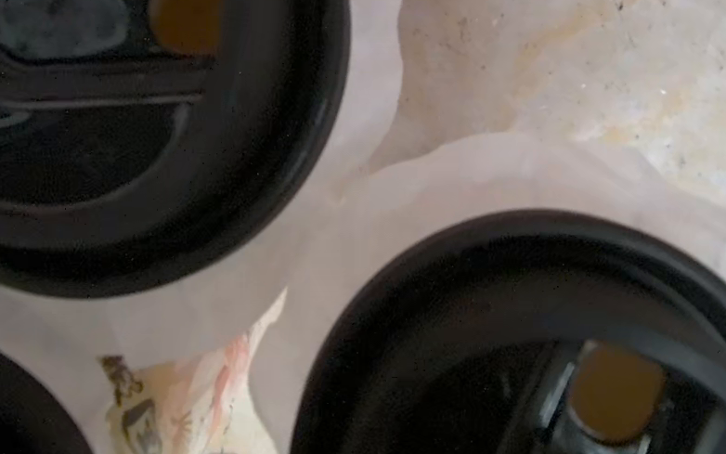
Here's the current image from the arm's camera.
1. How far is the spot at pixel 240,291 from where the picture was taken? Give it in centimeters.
11.6 centimeters
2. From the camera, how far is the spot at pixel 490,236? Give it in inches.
4.0 inches
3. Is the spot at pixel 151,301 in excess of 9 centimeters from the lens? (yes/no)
Yes
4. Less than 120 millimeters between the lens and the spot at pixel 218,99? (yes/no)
Yes
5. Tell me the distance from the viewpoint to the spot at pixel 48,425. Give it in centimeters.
11.9 centimeters
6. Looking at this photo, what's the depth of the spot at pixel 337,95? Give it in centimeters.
10.6 centimeters
